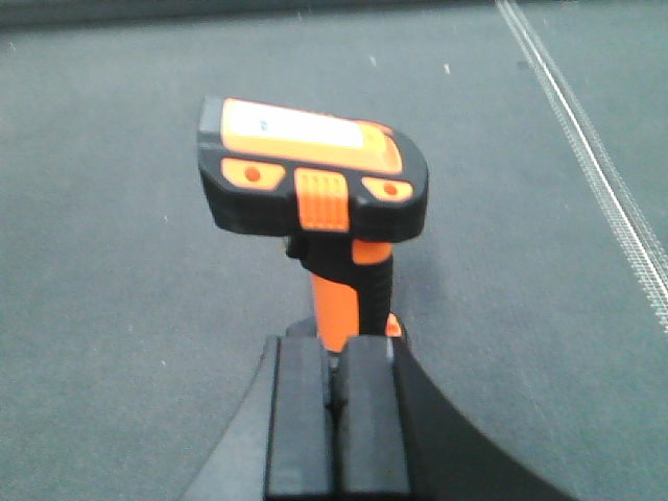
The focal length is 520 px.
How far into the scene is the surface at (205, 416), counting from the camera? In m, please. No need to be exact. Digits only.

0.32

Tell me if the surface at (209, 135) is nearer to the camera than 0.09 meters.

nope

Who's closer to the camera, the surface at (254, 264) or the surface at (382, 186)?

surface at (382, 186)

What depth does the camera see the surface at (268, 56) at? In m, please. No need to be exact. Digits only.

0.69

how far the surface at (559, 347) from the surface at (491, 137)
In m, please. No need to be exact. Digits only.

0.25

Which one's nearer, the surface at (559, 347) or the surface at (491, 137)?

surface at (559, 347)

